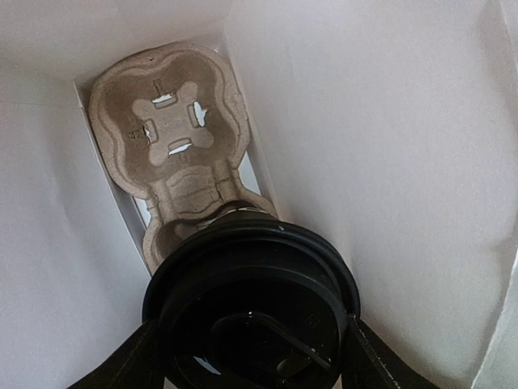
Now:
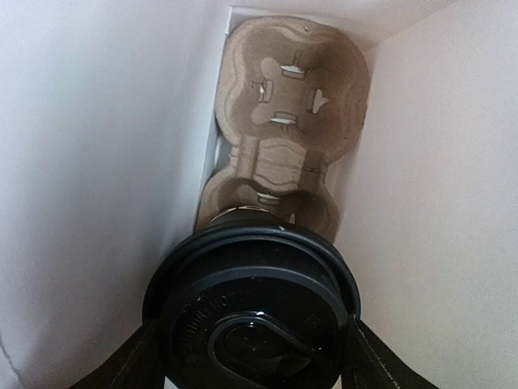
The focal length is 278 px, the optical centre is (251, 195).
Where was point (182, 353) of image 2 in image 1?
on the gripper
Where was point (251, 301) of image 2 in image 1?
moved
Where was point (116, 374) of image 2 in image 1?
on the gripper
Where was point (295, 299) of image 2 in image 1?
moved
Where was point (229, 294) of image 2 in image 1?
moved
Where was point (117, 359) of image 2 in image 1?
on the gripper
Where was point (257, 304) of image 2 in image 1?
moved
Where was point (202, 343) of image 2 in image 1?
moved
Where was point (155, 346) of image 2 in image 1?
on the gripper
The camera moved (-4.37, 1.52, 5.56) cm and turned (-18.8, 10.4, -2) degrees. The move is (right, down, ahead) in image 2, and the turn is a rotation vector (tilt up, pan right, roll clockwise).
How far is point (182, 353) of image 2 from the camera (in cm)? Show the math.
Match in image 1: it moves with the camera, so can't triangulate
Depth by eye ≈ 8.0 cm
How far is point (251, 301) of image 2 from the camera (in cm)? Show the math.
Match in image 1: it moved, so can't triangulate
Depth by eye ≈ 8.2 cm
